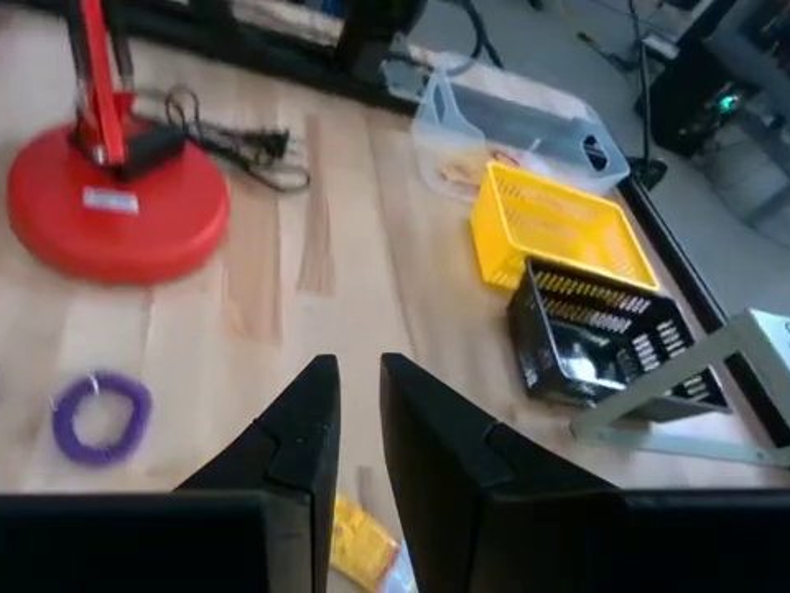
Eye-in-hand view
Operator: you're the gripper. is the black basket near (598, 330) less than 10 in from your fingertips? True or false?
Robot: False
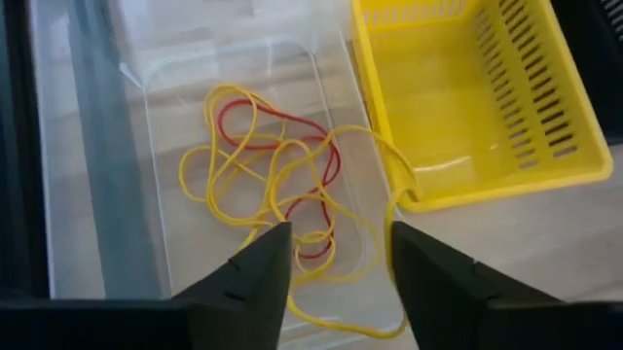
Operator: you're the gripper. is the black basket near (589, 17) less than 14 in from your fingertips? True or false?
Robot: True
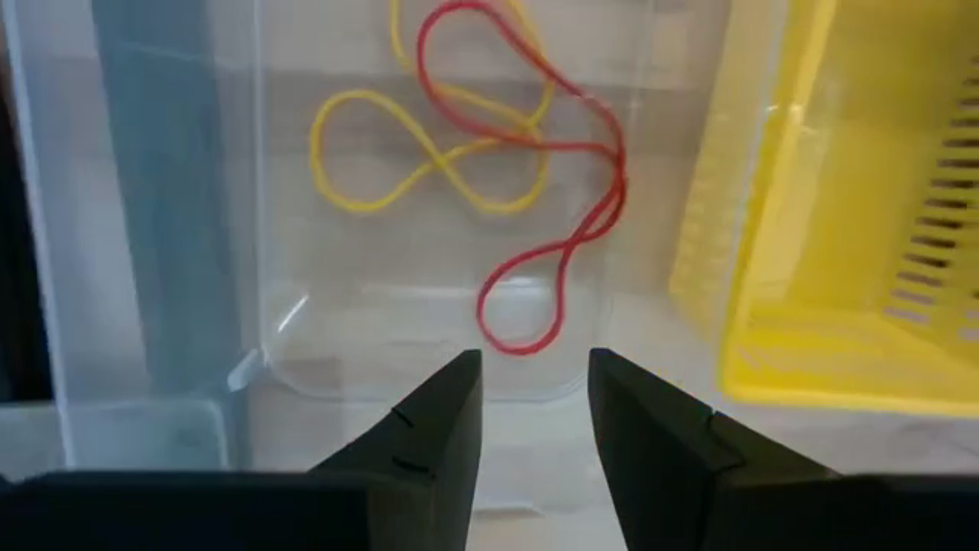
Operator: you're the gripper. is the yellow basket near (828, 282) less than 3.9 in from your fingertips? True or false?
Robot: False
